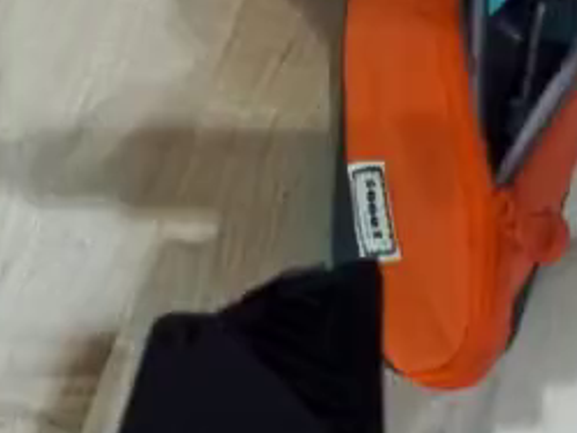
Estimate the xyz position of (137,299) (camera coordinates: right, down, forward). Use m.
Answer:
(-0.058, 0.033, 0.338)

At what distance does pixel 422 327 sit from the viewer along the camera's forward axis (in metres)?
0.30

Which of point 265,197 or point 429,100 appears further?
point 265,197

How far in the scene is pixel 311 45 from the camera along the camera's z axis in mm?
349

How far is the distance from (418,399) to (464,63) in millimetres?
154

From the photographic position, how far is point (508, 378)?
35.4cm

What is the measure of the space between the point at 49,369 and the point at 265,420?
0.24 meters

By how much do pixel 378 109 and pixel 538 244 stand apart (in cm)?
7.3

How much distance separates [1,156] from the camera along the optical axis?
1.097ft

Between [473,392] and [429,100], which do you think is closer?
[429,100]

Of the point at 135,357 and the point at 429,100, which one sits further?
the point at 135,357

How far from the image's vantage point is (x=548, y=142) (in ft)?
0.89

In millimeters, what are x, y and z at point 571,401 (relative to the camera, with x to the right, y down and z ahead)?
(123, 81, 356)

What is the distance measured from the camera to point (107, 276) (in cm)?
33.7

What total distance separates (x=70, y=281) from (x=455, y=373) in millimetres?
151

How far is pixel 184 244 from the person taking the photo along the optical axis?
0.34m

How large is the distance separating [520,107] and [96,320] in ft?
0.60

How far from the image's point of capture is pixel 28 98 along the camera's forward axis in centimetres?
33.6

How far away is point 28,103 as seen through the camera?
0.34 metres

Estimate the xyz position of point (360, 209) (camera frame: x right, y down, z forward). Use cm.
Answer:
(2.7, -0.3, 31.6)

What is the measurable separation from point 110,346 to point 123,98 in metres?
0.10
